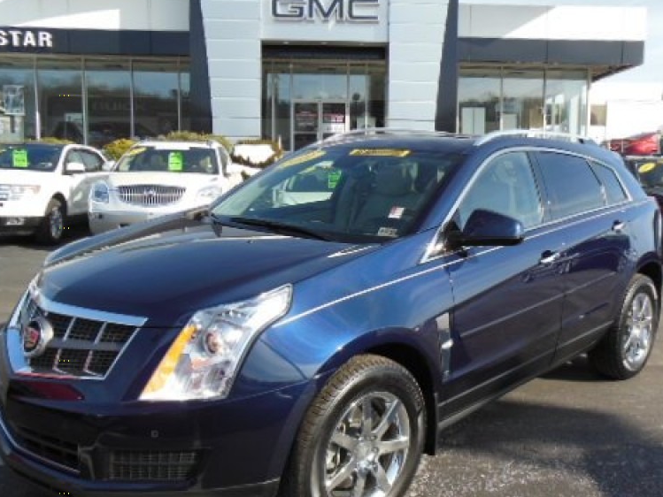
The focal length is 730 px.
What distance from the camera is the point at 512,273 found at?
380 centimetres

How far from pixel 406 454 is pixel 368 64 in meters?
23.7

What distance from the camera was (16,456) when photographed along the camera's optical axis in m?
2.83

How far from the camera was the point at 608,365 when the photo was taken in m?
5.12

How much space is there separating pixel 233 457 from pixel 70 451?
60 centimetres

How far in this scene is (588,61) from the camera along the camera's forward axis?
2473 cm

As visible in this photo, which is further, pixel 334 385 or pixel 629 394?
pixel 629 394

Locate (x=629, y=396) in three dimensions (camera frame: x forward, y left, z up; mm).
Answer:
(4895, -2008, -998)

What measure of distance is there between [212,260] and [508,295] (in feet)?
5.14

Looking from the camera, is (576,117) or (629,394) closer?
(629,394)

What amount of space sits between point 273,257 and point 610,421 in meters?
2.54

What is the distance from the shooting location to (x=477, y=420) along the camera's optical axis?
438 cm

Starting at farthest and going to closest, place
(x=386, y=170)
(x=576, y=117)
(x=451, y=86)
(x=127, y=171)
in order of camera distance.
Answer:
(x=576, y=117) > (x=451, y=86) > (x=127, y=171) > (x=386, y=170)

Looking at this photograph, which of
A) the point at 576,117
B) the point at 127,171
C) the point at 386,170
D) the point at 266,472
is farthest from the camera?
the point at 576,117

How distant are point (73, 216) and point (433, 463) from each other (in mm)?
9796

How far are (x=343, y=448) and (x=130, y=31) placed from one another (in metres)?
22.9

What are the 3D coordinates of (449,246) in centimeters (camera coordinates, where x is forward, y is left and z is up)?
(349, -56, 1)

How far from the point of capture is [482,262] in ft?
11.9

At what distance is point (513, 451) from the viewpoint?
392 centimetres

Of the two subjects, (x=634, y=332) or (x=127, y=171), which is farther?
(x=127, y=171)

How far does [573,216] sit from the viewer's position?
14.8ft

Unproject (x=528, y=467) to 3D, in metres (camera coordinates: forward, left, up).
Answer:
(3.73, -1.01, -1.12)

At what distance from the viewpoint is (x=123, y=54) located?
78.5 ft
